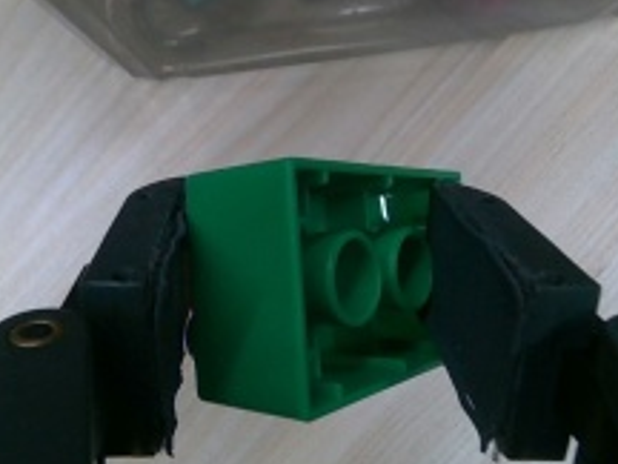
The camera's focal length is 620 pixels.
> Which object has the greater depth, the spot at (x=319, y=52) or the spot at (x=484, y=250)?
The spot at (x=319, y=52).
> Please estimate how far the green brick at pixel (x=313, y=287) lies from the spot at (x=484, y=250).
24 mm.
> which one closer to camera, the green brick at pixel (x=313, y=287) or the spot at (x=27, y=339)?
The spot at (x=27, y=339).
> what is distance of the spot at (x=339, y=150) to the camera
211 mm.
> Checking: how far is the spot at (x=27, y=345) from my camera right now?
67 mm.
